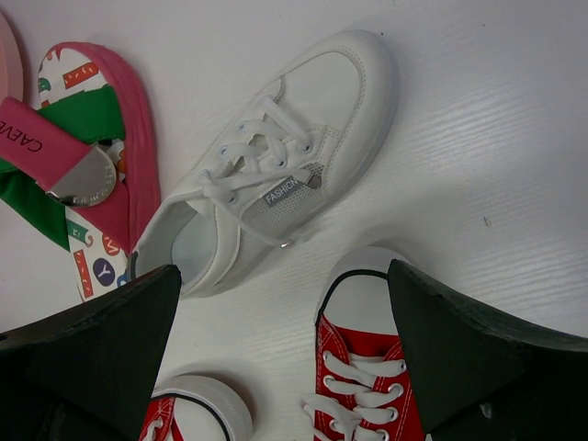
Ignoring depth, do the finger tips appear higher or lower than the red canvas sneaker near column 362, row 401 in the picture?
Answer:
In the picture, the finger tips appear higher than the red canvas sneaker near column 362, row 401.
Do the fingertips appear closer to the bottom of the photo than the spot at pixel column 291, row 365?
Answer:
No.
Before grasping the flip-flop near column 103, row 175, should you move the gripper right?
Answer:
No
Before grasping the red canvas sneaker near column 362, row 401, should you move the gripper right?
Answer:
Yes
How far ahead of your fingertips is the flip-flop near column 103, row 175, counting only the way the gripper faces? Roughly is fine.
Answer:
I'd say 13cm.
